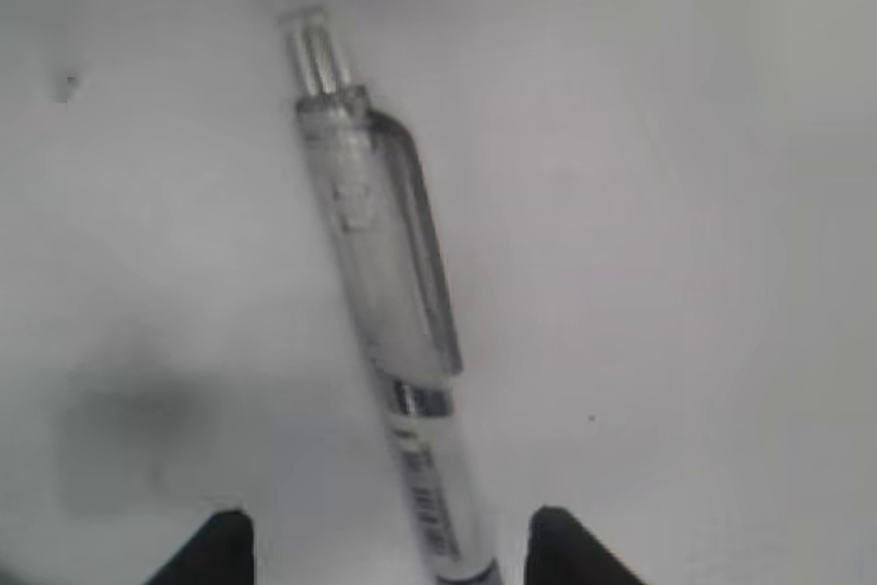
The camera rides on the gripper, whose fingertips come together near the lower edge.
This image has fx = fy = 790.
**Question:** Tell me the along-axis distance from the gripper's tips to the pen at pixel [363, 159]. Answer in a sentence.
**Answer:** The axial distance from the jaws to the pen at pixel [363, 159] is 1.9 centimetres.

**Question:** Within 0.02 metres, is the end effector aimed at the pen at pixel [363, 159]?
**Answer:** No.

